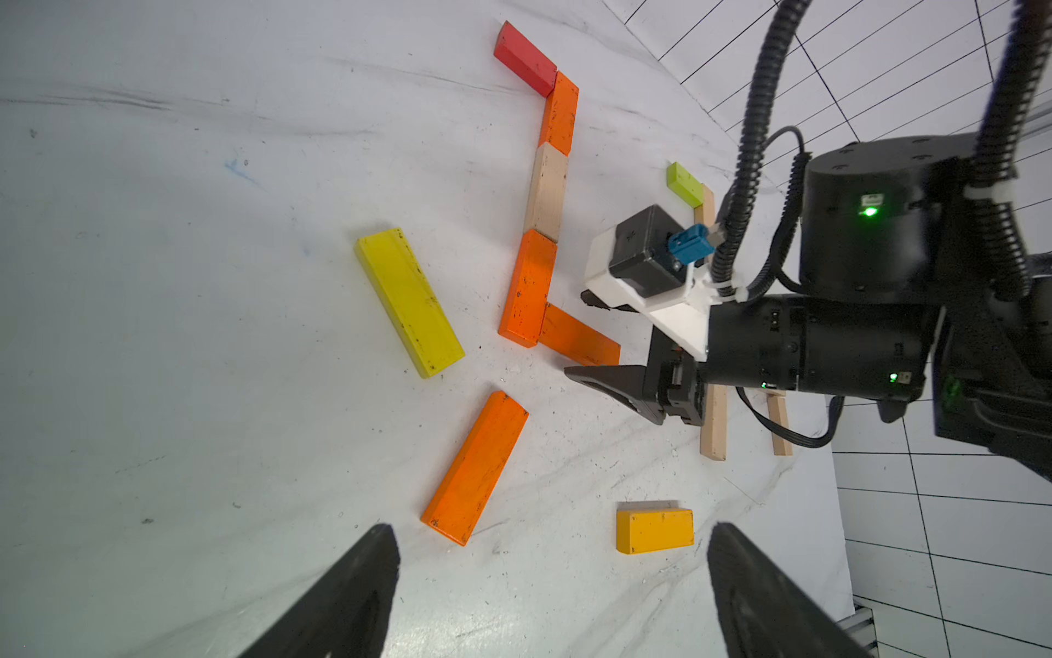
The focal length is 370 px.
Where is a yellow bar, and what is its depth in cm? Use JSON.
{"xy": [409, 302], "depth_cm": 22.7}
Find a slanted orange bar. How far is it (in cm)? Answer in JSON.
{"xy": [474, 466], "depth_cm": 23.4}
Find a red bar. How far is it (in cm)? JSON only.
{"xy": [525, 56], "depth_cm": 33.8}
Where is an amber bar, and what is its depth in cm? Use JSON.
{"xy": [655, 531], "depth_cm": 32.3}
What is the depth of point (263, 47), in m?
0.22
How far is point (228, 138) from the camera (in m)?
0.20
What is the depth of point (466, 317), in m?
0.27
